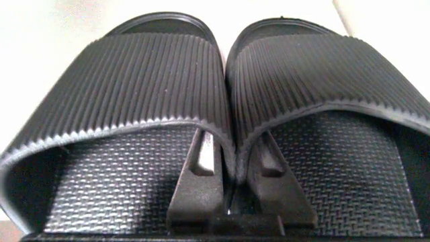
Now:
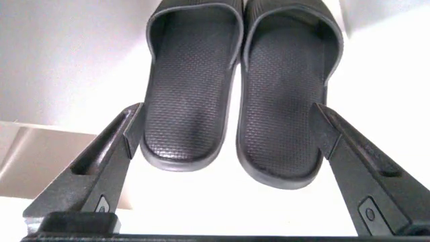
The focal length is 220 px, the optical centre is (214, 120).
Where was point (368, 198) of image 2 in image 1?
on the gripper
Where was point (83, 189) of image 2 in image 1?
on the gripper
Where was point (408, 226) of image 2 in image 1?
on the gripper
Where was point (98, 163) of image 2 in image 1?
on the gripper
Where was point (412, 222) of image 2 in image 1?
on the gripper
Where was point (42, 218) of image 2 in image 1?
on the gripper
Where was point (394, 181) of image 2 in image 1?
on the gripper
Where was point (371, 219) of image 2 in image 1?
on the gripper
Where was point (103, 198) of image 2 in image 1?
on the gripper
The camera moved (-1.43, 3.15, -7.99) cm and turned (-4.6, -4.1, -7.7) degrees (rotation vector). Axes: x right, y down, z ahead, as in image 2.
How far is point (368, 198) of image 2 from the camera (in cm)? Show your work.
Same point in image 1: it moves with the camera, so can't triangulate
Estimated depth ~ 7.7 cm
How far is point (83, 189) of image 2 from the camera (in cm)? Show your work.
Same point in image 1: it moves with the camera, so can't triangulate
Estimated depth ~ 6.6 cm
